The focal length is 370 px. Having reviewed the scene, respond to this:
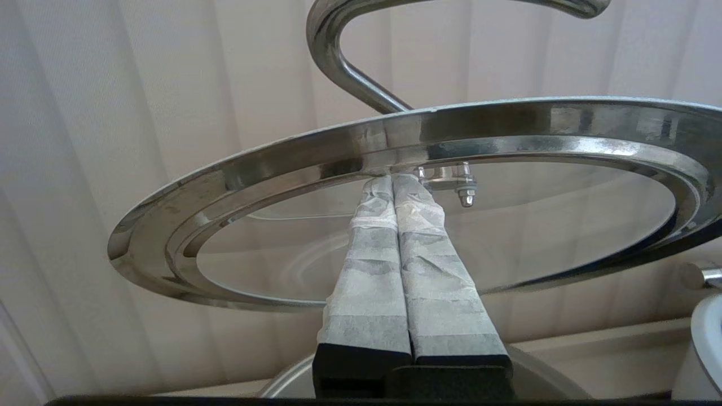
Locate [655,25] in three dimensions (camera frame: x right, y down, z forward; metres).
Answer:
(0.288, -0.177, 0.360)

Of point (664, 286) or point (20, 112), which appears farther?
point (664, 286)

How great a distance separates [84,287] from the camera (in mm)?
391

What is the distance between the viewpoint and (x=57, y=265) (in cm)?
37.7

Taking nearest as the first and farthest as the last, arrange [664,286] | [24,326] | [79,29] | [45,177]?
[79,29], [45,177], [24,326], [664,286]

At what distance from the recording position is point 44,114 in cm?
32.0

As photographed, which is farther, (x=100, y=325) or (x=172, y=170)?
(x=100, y=325)

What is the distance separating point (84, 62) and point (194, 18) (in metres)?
0.101

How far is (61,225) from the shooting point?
36.1cm

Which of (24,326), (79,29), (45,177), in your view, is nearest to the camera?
(79,29)

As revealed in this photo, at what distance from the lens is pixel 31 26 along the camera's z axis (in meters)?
0.295

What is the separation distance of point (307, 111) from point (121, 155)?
179 mm

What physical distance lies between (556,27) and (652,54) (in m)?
0.113

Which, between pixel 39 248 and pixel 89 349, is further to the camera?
pixel 89 349

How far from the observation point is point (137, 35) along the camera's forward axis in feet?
1.005

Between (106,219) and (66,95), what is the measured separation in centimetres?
12.0

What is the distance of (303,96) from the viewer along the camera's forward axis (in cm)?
34.3

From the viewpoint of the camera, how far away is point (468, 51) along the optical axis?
348mm

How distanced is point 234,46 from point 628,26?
14.74 inches

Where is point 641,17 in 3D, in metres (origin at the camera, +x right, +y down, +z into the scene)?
(0.270, -0.183, 0.356)

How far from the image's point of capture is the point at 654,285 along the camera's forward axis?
0.489 m

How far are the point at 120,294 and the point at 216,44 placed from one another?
11.28 inches

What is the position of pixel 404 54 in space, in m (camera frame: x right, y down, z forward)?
(0.039, -0.140, 0.342)
